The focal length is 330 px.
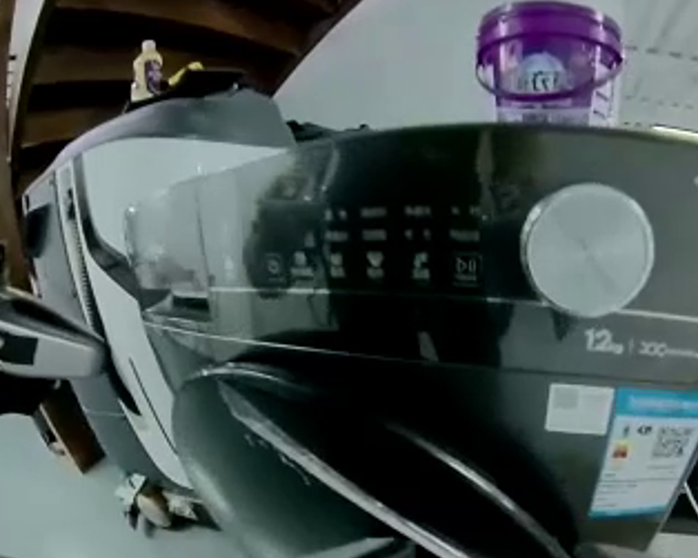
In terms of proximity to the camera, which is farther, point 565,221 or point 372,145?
point 372,145

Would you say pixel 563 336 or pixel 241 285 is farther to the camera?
pixel 241 285

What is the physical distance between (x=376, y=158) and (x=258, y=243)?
0.105 meters

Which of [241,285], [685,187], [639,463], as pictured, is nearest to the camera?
[685,187]

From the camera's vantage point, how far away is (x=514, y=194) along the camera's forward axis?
156mm

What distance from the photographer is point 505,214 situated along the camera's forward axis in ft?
0.524

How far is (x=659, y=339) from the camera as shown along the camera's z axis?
0.401ft

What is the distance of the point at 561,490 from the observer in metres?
0.163

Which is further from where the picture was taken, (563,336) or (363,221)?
(363,221)

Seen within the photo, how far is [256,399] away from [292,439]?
0.037 meters

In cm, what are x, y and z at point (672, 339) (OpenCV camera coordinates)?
(16.2, 2.1, 11.8)

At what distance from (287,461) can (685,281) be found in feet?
0.919

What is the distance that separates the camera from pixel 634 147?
12.3cm

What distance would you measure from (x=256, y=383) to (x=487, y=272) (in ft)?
0.541

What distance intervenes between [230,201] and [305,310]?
0.098 meters

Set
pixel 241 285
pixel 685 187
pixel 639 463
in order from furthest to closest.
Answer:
pixel 241 285 → pixel 639 463 → pixel 685 187

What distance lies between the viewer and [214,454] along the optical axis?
1.033 ft

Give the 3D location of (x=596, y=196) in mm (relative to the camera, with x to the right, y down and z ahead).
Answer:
(103, -44, 125)

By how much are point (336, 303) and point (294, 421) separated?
0.080 m

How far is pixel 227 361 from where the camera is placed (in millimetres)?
316

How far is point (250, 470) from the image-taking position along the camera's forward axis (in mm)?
279

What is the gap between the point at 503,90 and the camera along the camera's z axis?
326 mm

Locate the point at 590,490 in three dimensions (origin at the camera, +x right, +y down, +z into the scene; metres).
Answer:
(0.152, 0.137, 0.152)
